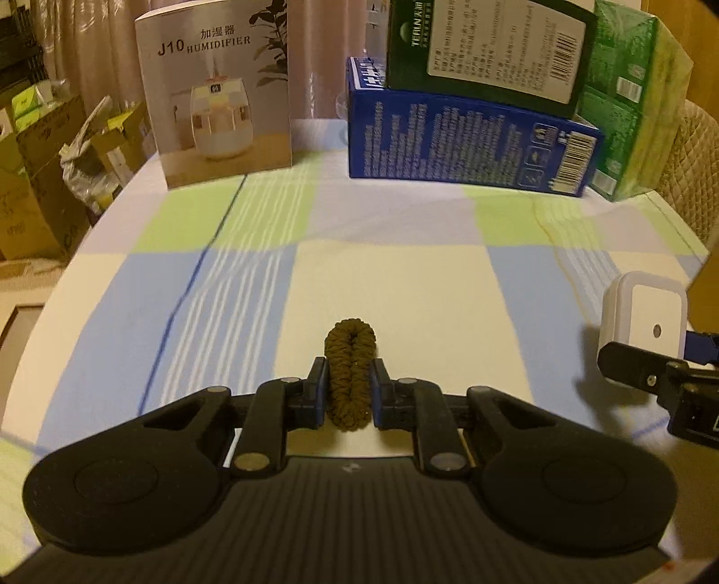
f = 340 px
what is distance of the spot at pixel (115, 130) to the camera
It's 569mm away.

Is there a checked tablecloth in view?
Yes

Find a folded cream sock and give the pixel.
I can't tell, because I don't see any folded cream sock.

Please tell me the depth of the spot at pixel (136, 174) as seen from the camera.
It's about 308mm away.

